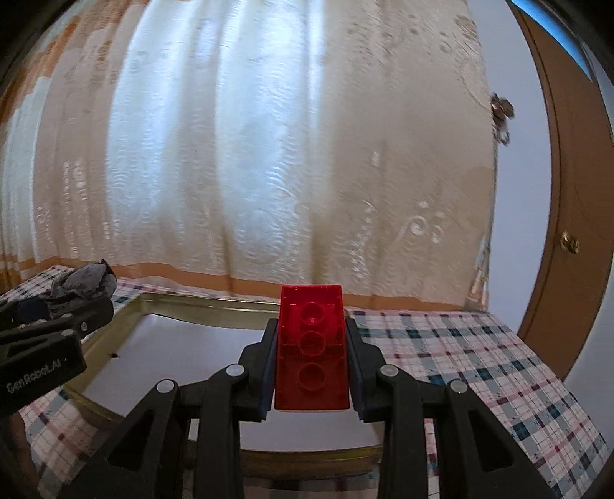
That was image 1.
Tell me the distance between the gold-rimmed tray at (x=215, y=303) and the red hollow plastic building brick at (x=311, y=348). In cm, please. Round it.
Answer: Somewhere around 23 centimetres.
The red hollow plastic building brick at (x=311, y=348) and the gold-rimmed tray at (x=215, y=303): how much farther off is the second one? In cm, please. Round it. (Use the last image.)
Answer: 19 centimetres.
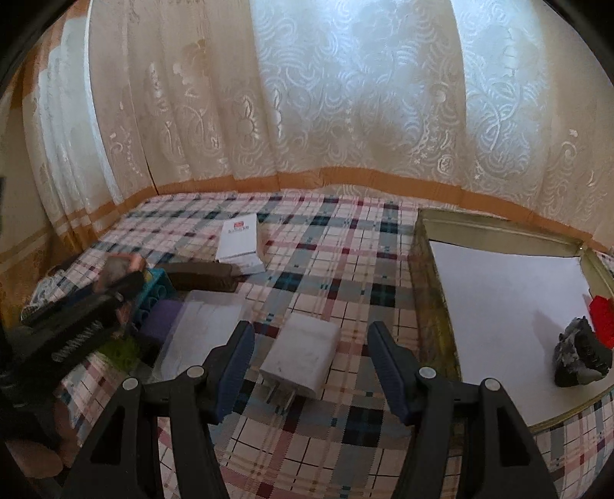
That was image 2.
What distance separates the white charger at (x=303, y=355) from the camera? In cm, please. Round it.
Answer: It's roughly 14 centimetres from the lens.
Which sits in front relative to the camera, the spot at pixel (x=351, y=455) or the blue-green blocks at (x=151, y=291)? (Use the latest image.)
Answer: Closer: the spot at pixel (x=351, y=455)
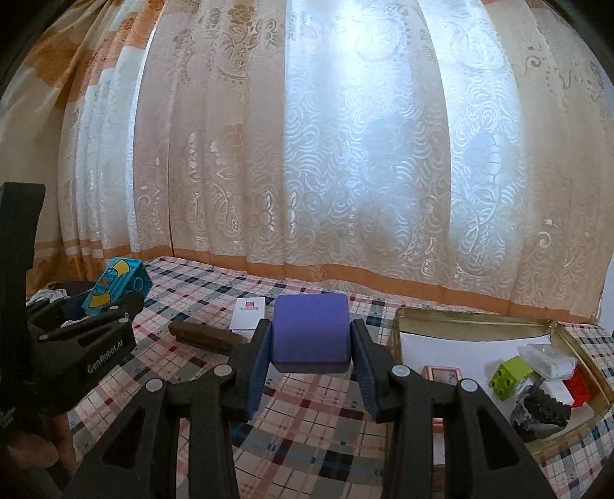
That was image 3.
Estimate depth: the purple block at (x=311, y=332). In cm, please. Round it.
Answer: Estimated at 11 centimetres.
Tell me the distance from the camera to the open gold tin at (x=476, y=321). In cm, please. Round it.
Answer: 25 centimetres.
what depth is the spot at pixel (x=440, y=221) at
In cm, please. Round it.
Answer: The camera is 32 centimetres from the spot at pixel (x=440, y=221).
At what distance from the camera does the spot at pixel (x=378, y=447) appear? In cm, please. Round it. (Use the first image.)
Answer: Depth: 11 centimetres.
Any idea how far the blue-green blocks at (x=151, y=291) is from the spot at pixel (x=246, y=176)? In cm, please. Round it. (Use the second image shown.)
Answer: Looks like 26 centimetres.
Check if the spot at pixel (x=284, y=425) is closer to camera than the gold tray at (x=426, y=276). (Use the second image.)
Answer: Yes.
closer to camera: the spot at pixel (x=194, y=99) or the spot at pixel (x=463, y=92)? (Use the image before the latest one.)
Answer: The spot at pixel (x=463, y=92), I think.
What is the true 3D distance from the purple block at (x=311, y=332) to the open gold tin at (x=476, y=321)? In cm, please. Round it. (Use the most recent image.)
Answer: Looks like 26 centimetres.
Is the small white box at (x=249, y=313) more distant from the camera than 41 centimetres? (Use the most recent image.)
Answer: No.
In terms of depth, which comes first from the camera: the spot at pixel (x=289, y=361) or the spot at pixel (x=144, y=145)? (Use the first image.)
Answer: The spot at pixel (x=289, y=361), it seems.
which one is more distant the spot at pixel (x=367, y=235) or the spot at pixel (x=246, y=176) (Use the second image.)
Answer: The spot at pixel (x=246, y=176), I'd say.
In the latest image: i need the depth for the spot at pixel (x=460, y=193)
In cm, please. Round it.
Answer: Roughly 30 centimetres.
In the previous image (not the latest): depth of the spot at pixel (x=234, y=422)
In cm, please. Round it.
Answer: 12 centimetres, roughly.
